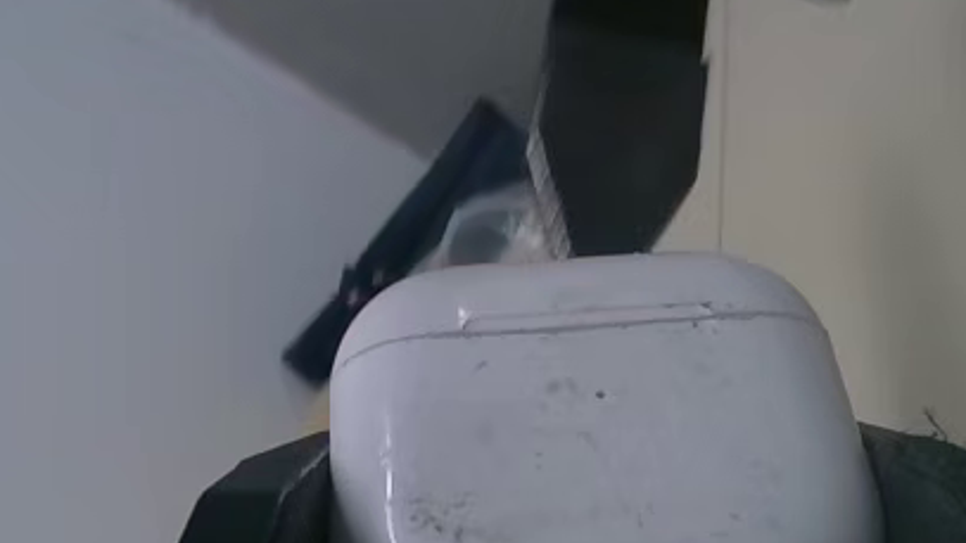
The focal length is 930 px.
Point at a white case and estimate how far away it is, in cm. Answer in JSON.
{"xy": [601, 465], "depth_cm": 8.3}
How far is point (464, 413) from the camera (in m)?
0.086
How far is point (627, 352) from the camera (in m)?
0.088
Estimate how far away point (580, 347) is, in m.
0.089
